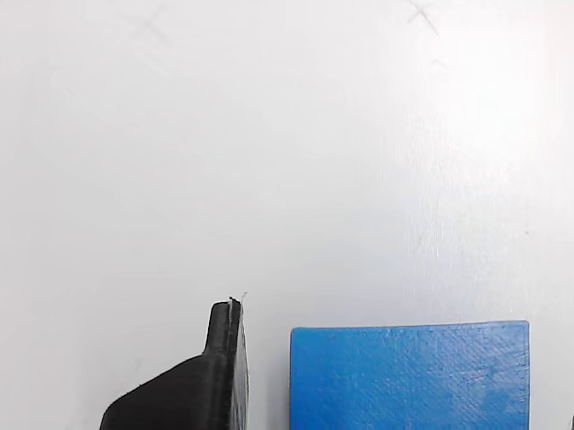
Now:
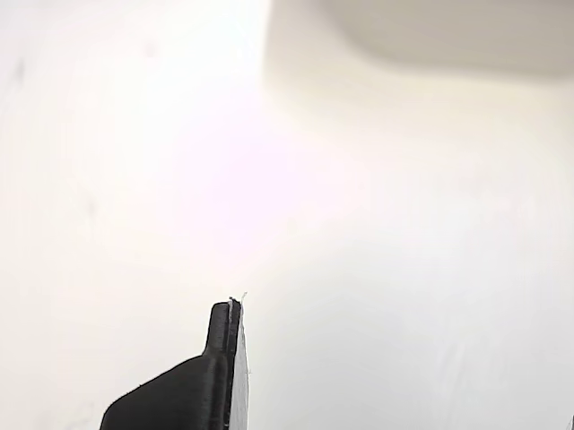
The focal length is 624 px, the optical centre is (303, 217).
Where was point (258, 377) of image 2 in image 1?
out of view
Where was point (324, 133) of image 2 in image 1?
out of view
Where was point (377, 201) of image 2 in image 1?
out of view
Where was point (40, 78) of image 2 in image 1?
out of view
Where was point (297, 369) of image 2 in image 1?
out of view
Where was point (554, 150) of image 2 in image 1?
out of view
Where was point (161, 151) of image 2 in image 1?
out of view
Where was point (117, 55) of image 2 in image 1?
out of view
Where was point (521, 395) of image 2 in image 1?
out of view
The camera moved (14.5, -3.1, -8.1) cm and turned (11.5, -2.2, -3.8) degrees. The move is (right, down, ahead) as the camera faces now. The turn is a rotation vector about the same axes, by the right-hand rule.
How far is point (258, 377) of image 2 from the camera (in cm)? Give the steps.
In image 1: out of view, so can't triangulate
Estimated depth ≈ 23.5 cm
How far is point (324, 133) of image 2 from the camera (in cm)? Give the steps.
In image 1: out of view, so can't triangulate
Estimated depth ≈ 28.7 cm
